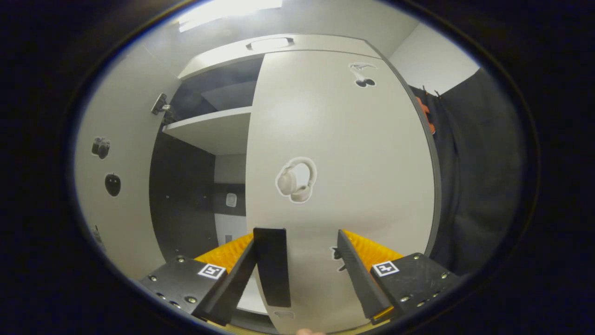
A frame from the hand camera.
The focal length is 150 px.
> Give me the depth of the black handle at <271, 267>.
~4.8 inches.
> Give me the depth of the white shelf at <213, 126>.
~9.9 inches.
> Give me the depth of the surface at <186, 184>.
~12.1 inches.
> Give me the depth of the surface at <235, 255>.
~3.6 inches.
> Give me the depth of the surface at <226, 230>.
~16.4 inches.
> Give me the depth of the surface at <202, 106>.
~13.2 inches.
